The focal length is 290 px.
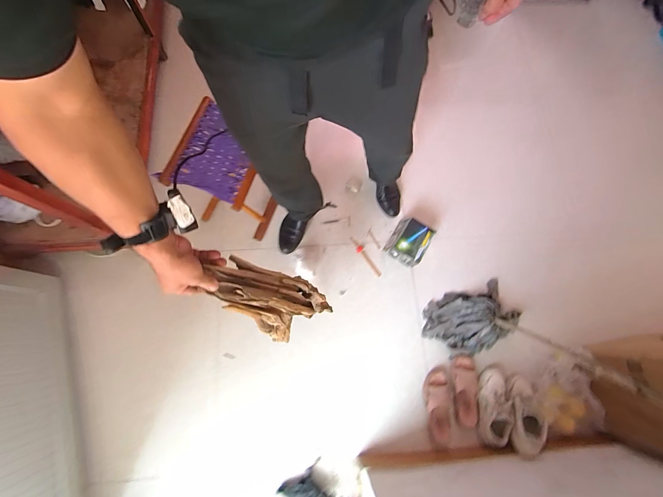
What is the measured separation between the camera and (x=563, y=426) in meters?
1.052

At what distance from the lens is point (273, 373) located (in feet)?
3.658

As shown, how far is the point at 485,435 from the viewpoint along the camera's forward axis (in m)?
1.042

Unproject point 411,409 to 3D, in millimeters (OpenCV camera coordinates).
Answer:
(296, 593, 1082)

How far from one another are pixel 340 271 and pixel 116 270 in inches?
36.45

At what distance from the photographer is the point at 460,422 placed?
3.506 ft

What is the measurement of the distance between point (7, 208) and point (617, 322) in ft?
7.919

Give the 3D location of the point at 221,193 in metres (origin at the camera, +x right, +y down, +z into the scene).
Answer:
(-0.347, -0.172, 0.925)

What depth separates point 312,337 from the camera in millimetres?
1158

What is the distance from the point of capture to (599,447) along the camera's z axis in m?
0.974

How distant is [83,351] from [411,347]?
1.219 m

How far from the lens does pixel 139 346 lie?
1.148 metres

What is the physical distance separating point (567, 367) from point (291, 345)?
3.354ft

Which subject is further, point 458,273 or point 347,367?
point 458,273

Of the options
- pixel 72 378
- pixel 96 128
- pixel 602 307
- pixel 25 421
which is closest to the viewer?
pixel 96 128

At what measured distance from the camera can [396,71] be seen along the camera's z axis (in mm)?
567

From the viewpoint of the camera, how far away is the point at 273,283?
742mm

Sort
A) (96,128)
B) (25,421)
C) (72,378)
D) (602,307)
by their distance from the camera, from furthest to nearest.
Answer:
(602,307), (72,378), (25,421), (96,128)

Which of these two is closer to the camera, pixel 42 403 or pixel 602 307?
pixel 42 403

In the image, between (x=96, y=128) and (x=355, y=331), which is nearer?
(x=96, y=128)

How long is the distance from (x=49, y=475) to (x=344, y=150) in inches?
58.34

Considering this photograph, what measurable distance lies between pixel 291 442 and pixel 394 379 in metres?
0.435

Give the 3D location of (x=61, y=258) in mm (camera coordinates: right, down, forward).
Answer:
(-1045, 38, 1137)
